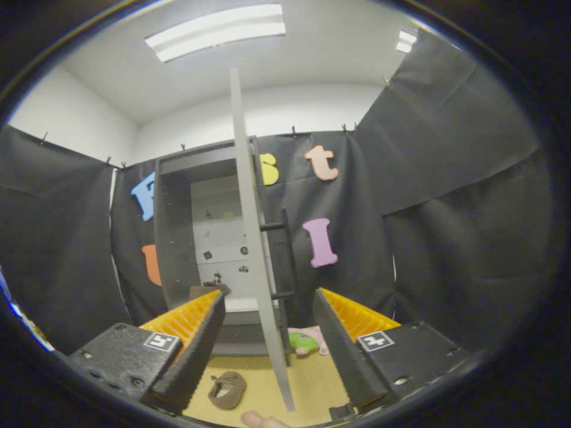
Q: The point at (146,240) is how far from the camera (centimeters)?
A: 93.3 centimeters
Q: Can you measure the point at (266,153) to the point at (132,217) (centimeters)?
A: 102.3 centimeters
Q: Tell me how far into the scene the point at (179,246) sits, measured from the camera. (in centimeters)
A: 65.4 centimeters
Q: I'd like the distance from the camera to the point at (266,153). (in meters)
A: 1.170 meters
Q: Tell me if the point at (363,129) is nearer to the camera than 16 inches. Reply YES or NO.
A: NO
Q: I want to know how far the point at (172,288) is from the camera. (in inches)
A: 20.7 inches
